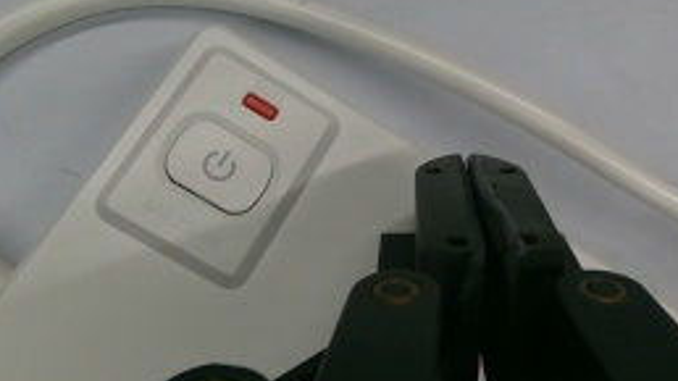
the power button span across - 0.7 inches
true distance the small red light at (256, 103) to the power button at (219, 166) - 0.6 inches
